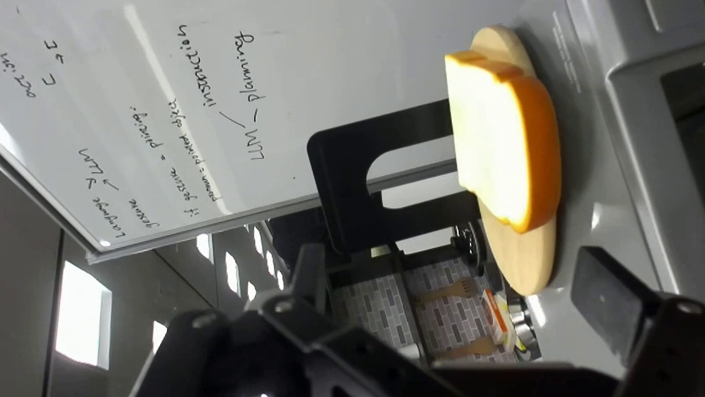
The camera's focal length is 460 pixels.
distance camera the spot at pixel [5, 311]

It's roughly 248.9 centimetres from the lens.

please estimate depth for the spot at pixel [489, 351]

I'd estimate 101.7 centimetres.

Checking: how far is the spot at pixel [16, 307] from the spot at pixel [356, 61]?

Estimated: 257.2 centimetres.

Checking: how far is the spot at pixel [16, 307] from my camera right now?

I'd say 256.9 centimetres.

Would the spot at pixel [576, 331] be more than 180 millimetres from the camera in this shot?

yes

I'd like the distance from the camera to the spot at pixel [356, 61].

Depth: 103.2 centimetres.

